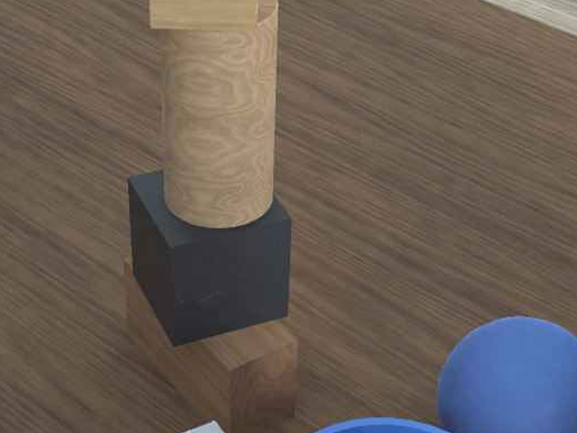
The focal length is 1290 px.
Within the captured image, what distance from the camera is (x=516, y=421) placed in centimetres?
48.4

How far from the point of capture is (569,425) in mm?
485

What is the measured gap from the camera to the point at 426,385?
22.42 inches

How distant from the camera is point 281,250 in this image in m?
0.513

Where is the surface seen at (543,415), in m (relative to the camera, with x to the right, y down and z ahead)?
(0.095, 0.074, 0.483)

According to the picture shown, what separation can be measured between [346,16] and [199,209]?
1.261 feet

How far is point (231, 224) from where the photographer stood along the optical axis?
0.498 metres

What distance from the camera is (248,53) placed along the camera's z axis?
45.6 cm

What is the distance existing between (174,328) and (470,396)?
119 mm

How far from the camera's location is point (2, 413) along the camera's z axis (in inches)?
21.54

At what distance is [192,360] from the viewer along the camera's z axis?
0.536 metres

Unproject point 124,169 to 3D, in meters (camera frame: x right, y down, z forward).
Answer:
(-0.089, -0.026, 0.698)

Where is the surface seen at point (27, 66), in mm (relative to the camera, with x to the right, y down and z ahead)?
(-159, -91, 784)

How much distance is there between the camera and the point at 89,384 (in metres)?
0.563

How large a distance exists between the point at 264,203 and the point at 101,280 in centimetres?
14.7
